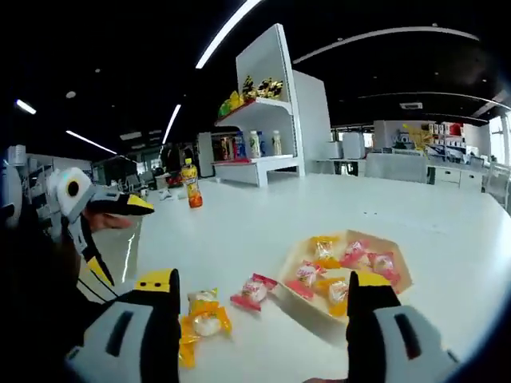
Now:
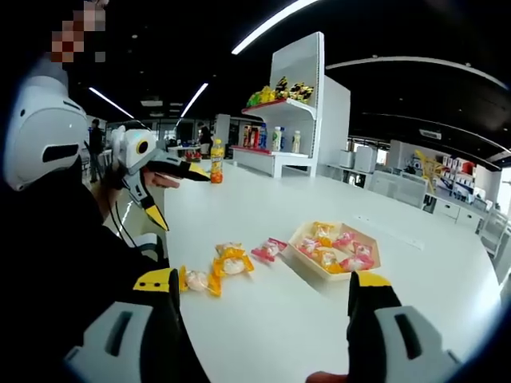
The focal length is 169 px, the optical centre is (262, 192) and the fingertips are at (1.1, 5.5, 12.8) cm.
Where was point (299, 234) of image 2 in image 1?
[292, 260]
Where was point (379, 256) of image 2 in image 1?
[407, 268]
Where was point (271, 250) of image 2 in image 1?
[254, 296]
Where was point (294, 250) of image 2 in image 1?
[286, 291]
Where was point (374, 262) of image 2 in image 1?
[401, 276]
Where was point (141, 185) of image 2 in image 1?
[82, 233]
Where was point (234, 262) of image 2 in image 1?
[206, 319]
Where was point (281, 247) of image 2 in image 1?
[270, 286]
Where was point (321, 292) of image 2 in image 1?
[331, 341]
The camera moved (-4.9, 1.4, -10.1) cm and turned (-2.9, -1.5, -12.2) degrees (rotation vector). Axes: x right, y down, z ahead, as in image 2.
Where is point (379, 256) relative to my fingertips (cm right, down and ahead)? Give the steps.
Match in image 1: (407, 268)
Lens distortion: too large to triangulate
Depth by eye ≈ 25.9 cm
Right of the camera ≈ 23.3 cm
Down from the camera ≈ 12.8 cm
Offset = (right, down, depth) − fingertips = (23.3, 12.8, 25.9) − (1.1, 5.5, 12.8) = (22.2, 7.3, 13.1) cm
Would closing now pinch that exact spot? no
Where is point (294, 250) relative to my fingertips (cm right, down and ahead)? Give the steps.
Match in image 1: (286, 291)
Lens distortion: too large to triangulate
Depth by eye ≈ 30.3 cm
Right of the camera ≈ 6.0 cm
Down from the camera ≈ 11.2 cm
Offset = (right, down, depth) − fingertips = (6.0, 11.2, 30.3) − (1.1, 5.5, 12.8) = (4.9, 5.7, 17.5) cm
Would closing now pinch that exact spot? no
